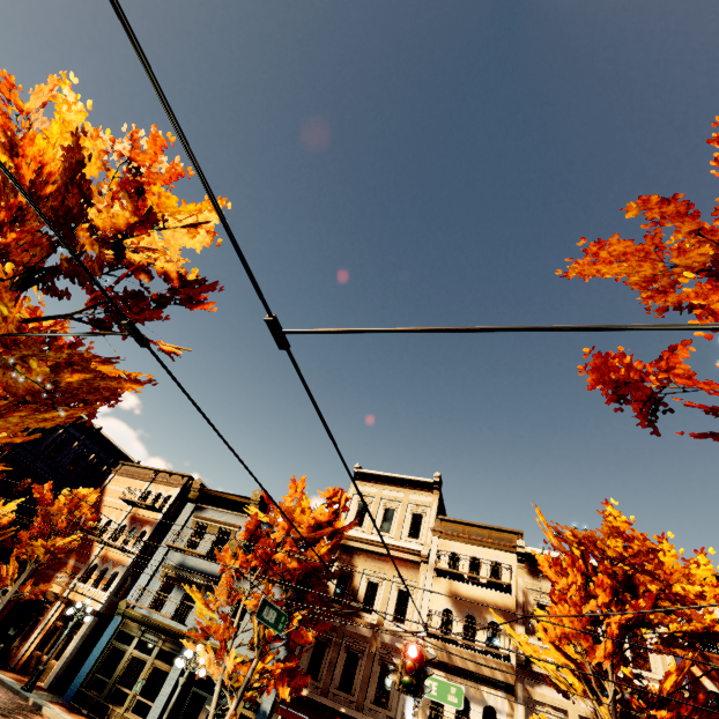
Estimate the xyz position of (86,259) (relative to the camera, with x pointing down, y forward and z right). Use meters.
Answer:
(-1.42, 5.23, -3.89)

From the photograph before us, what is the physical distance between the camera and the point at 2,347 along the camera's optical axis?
183 inches

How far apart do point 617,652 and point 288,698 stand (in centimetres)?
1047

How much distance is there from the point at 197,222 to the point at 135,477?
26965mm

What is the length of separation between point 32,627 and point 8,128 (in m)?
27.4

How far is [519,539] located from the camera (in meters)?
18.1

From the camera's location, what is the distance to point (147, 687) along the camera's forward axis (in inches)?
685

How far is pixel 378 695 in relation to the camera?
603 inches

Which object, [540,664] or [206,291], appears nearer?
[206,291]

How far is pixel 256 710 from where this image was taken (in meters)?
15.7

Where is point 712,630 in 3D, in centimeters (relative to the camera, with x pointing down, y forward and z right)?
(760, 1043, 989)

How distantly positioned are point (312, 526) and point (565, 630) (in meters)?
10.6

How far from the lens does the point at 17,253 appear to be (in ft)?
16.7

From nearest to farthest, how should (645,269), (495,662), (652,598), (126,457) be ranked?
(645,269) < (652,598) < (495,662) < (126,457)

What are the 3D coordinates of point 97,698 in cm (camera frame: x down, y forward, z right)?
(1593, 1735, -1231)

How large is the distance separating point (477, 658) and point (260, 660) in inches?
355

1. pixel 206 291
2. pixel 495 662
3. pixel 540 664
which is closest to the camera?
pixel 206 291

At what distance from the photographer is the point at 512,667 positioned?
15.0 meters

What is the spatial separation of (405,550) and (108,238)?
18.5 meters

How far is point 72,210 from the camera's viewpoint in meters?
5.24

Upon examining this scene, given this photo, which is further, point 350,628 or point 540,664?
point 350,628

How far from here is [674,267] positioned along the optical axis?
17.7 feet

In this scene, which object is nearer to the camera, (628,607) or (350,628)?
(628,607)
